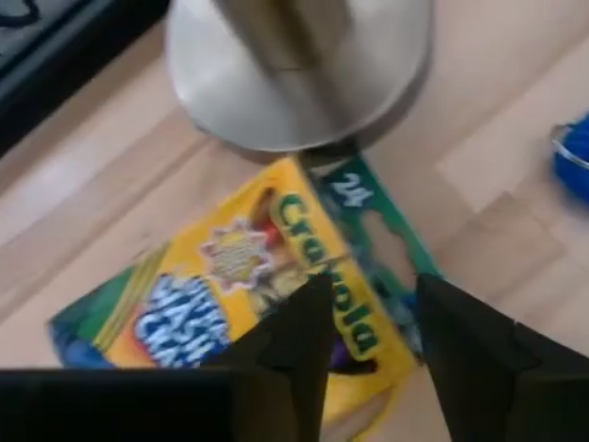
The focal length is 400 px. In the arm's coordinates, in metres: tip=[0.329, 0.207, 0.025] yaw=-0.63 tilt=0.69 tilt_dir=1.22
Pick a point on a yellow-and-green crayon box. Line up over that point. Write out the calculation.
Yellow-and-green crayon box: pixel (169, 312)
Going straight down, the gripper lands at: (377, 293)
Gap right in the picture ≈ -0.063 m
Gap up in the picture ≈ -0.004 m
Picture right, in the arm's axes = (cos(yaw), sin(yaw)) = (cos(-0.63), sin(-0.63)) = (0.808, -0.589)
Picture up, in the arm's axes = (-sin(yaw), cos(yaw)) = (0.589, 0.808)
Move = gap right × picture right + gap up × picture up = -0.063 × (0.808, -0.589) + (-0.004) × (0.589, 0.808) = (-0.053, 0.034) m
New position = tip + move = (0.329, 0.207) + (-0.053, 0.034) = (0.276, 0.241) m
Length of the move = √((-0.053)² + 0.034²) = 0.063 m
Already lined up (within 0.02 m)? 0.063 ≥ 0.02, so no
